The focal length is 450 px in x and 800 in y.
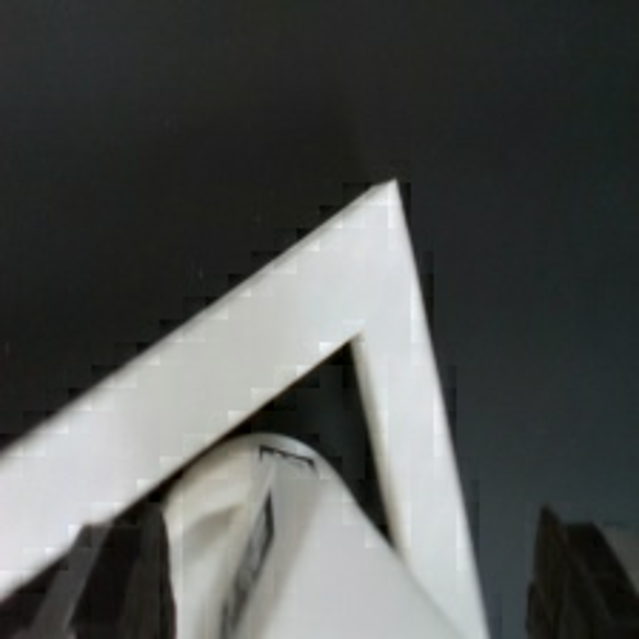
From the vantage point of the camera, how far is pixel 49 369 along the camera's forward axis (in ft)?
0.499

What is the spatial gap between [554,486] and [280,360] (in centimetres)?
12.1

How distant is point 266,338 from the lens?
0.132 metres

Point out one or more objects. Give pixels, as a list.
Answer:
- stool leg [272,537]

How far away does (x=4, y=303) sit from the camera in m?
0.149

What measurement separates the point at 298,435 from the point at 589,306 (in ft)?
0.386

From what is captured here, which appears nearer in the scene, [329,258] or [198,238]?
[329,258]

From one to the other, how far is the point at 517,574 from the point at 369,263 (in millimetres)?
105

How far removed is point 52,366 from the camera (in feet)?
0.500

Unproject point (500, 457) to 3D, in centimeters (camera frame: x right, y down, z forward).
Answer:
(7.0, 3.2, 17.8)

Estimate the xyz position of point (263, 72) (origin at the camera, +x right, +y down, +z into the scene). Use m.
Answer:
(-0.021, -0.047, 0.155)

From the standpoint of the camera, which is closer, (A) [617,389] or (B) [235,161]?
(B) [235,161]

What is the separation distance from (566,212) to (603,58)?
3.5 centimetres

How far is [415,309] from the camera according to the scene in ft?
0.451

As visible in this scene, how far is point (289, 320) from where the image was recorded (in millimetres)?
133

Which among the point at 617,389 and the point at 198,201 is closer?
the point at 198,201

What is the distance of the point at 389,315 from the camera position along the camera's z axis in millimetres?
137

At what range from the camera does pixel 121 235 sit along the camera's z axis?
15.2cm
